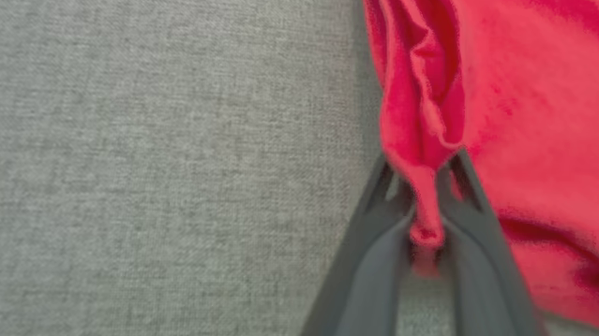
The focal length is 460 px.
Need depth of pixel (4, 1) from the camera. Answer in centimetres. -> 15.0
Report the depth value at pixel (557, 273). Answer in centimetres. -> 12.1
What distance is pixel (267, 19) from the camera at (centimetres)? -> 15.4
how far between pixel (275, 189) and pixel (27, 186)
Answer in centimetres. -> 5.9
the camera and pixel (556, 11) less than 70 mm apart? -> no
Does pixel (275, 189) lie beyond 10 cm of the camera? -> yes
